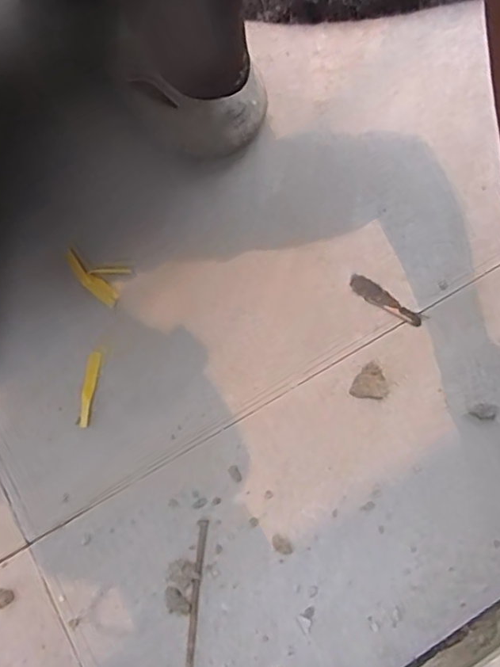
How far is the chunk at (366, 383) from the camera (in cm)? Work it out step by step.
Edges: (349, 389), (389, 389)
True size ≈ 3.0 cm
Size in pixels = 389 - 349 = 40 px
Focal length ≈ 570 px
Distance = focal length · true size / size in pixels = 570 · 3.0 / 40 = 42.8 cm
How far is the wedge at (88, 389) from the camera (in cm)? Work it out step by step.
Edges: (96, 350), (81, 428)
True size ≈ 6.0 cm
Size in pixels = √((96 - 81)² + (428 - 350)²) = 79 px
Distance = focal length · true size / size in pixels = 570 · 6.0 / 79 = 43.3 cm
